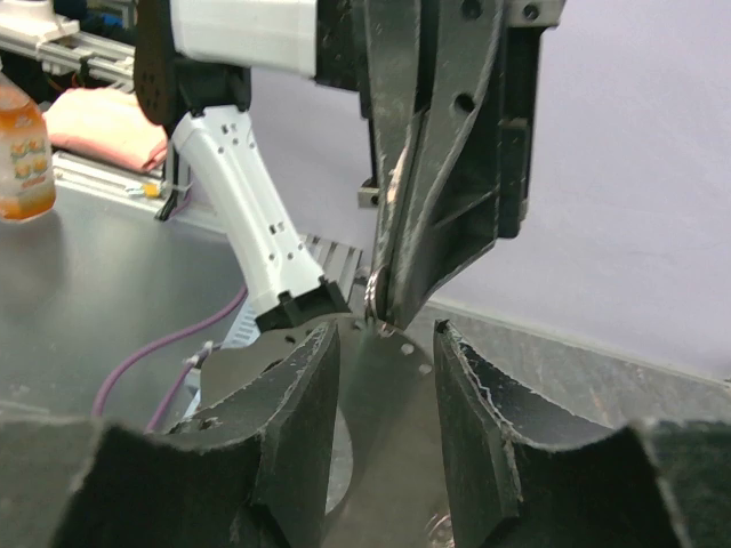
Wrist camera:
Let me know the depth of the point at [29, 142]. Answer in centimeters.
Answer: 60.5 cm
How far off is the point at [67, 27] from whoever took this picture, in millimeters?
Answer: 1103 mm
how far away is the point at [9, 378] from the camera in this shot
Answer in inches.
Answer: 19.3 in
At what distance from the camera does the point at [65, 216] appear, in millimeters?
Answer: 693 mm
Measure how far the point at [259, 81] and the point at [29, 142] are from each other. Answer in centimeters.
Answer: 28.6 cm
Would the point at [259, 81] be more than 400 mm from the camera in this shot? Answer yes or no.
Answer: yes
